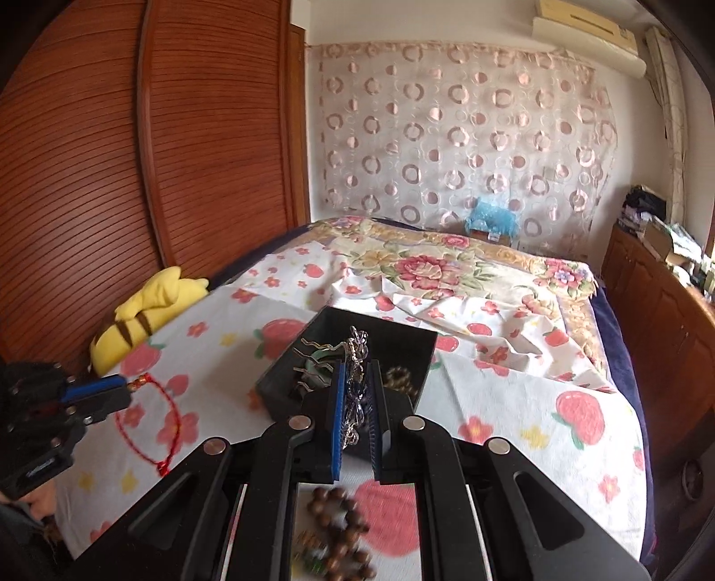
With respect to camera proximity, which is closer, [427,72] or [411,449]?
[411,449]

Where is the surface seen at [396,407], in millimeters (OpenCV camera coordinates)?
(14, 36, 88)

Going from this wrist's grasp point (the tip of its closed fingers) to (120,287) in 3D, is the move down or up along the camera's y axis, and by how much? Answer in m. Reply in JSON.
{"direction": "up", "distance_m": 0.081}

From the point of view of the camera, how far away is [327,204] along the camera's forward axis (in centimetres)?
226.5

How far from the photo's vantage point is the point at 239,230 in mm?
1050

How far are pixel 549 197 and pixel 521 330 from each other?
1.408 metres

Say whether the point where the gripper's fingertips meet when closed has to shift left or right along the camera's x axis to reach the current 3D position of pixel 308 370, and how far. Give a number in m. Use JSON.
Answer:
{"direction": "left", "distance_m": 0.048}

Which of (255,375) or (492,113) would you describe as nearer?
(255,375)

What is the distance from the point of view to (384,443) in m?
0.074

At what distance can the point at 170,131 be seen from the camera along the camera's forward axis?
605mm

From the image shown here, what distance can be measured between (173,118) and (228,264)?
627 mm

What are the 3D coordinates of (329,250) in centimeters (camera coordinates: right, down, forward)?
(-11.1, -20.9, 113.4)

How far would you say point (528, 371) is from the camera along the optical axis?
0.510m

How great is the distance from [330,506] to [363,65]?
2.320 metres

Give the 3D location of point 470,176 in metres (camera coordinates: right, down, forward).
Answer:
(0.809, -0.878, 1.685)

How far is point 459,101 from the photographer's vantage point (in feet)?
4.621

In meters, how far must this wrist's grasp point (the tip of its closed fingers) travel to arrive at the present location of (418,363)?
0.152

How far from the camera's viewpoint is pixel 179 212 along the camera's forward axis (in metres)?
0.756

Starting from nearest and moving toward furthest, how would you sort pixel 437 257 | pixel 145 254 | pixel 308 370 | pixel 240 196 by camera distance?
pixel 308 370 < pixel 145 254 < pixel 240 196 < pixel 437 257

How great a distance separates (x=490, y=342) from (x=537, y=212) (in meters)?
1.478

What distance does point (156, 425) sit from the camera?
0.219m

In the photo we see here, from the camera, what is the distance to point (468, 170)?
166.5 centimetres

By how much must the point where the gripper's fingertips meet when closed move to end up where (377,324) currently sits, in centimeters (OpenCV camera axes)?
(2.1, -1.3, 15.4)

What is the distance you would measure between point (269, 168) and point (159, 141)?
22.51 inches

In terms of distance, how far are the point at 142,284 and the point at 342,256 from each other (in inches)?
30.39

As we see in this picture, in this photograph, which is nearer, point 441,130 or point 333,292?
point 333,292

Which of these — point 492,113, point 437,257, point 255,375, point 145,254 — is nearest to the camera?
point 255,375
